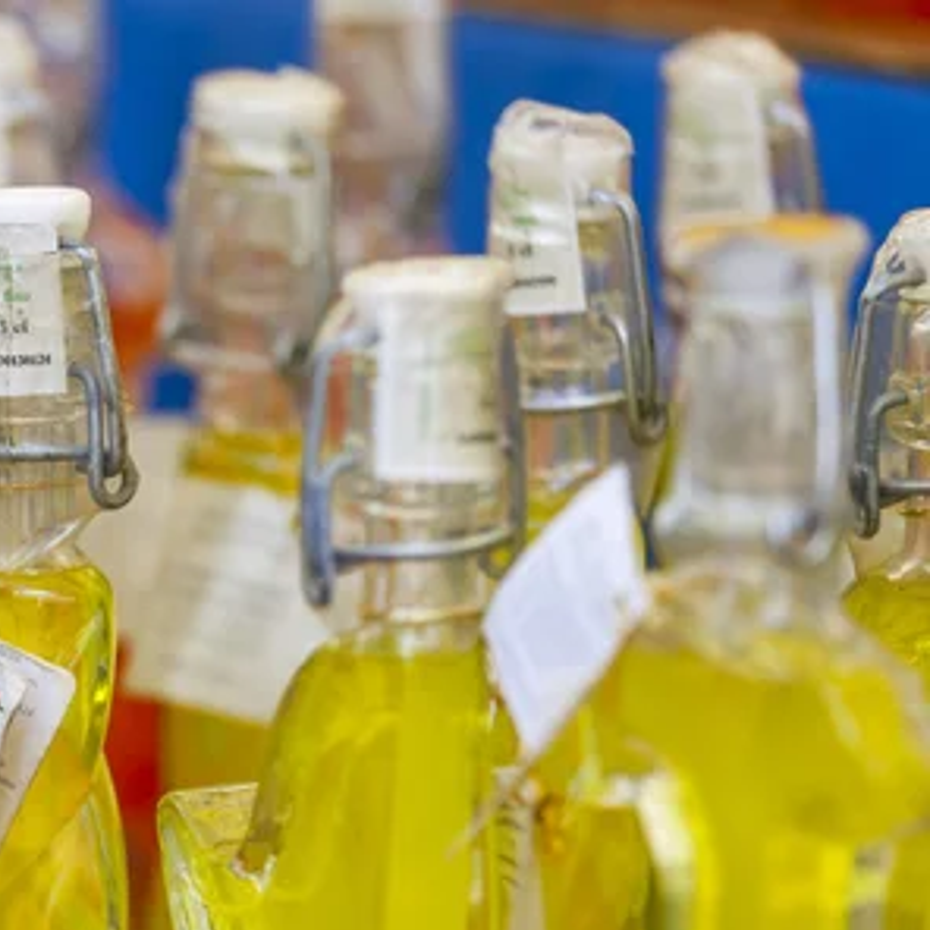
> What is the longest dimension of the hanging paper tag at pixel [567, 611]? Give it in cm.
4.9 cm
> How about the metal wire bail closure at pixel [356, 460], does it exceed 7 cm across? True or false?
false
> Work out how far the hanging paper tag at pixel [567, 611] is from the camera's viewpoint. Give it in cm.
78.8 cm
